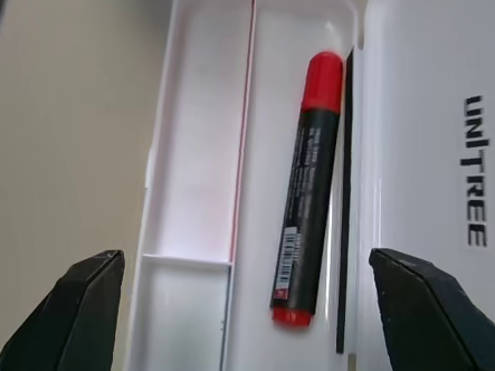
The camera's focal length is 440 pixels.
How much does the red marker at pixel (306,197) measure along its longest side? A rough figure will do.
13 centimeters.
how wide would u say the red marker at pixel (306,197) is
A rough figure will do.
2 centimeters.
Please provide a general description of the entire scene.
A marker with a black barrel and red ends lies in a compartment of a white divided case on a beige surface. A white panel bearing the word "UNITREE" is visible on the right. Two dark gripper fingers extend into view from the lower left and lower right.
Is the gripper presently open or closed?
It is open.
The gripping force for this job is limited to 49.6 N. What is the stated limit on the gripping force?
49.6 N
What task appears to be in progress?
The gripper appears to be picking up a marker from a case or placing it there.
